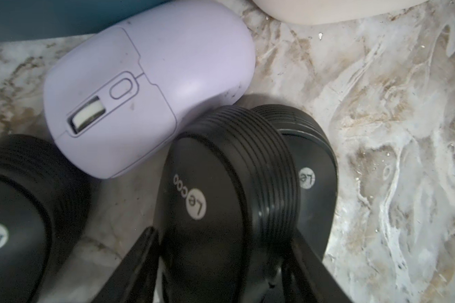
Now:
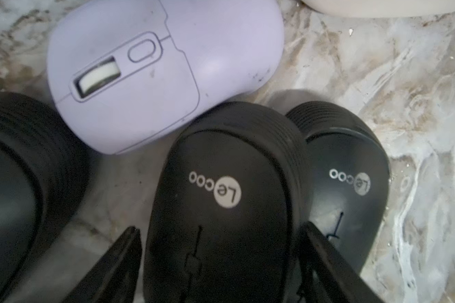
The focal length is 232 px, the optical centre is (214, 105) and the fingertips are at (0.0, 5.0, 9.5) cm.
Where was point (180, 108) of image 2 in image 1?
[159, 132]
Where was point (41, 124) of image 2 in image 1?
[43, 160]
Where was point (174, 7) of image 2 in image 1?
[145, 46]
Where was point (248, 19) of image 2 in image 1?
[215, 45]
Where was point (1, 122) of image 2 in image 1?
[10, 163]
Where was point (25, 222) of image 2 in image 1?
[38, 246]
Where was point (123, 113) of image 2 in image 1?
[112, 143]
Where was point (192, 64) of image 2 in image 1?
[166, 94]
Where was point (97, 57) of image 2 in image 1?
[85, 98]
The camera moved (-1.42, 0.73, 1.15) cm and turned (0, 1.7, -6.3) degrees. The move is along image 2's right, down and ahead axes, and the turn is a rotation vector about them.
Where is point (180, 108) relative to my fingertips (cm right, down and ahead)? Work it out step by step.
Match in image 1: (159, 132)
Lens distortion: small
Corrected for the turn = (159, 132) rotated by (0, -1.7, 6.3) degrees = (149, 126)
Shift in x = 149 − 180 = -31 px
Pixels from centre = 149 − 214 = -65 px
Depth = (focal length × move right − pixels from centre × move ahead) ÷ shift = (232 × (-1.42) − (-65) × 1.15) ÷ (-31) = (-329.44 − (-74.75)) ÷ (-31) = -254.69 ÷ (-31) = 8.2 cm
Right of the camera = (x − centre x) × depth ÷ focal length = (180 − 214) × 8.2 ÷ 232 = -1.2 cm
Down from the camera = (y − centre y) × depth ÷ focal length = (108 − 105) × 8.2 ÷ 232 = 0.1 cm
From the fingertips = (right, down, depth) − fingertips = (-1.2, 0.1, 8.2) − (0.0, 5.0, 9.5) = (-1.2, -4.9, -1.3) cm
Would the fingertips close on that exact spot? no
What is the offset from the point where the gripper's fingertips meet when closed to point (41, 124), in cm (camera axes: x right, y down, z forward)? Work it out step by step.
Match in image 1: (43, 160)
Lens distortion: small, but non-square pixels can throw off triangulation
Depth by eye ≈ 8.8 cm
Right of the camera = (x − centre x) × depth ÷ focal length = (41 − 214) × 8.8 ÷ 232 = -6.6 cm
Down from the camera = (y − centre y) × depth ÷ focal length = (124 − 105) × 8.8 ÷ 232 = 0.7 cm
From the fingertips = (right, down, depth) − fingertips = (-6.6, 0.7, 8.8) − (0.0, 5.0, 9.5) = (-6.6, -4.3, -0.7) cm
Would the fingertips close on that exact spot? no
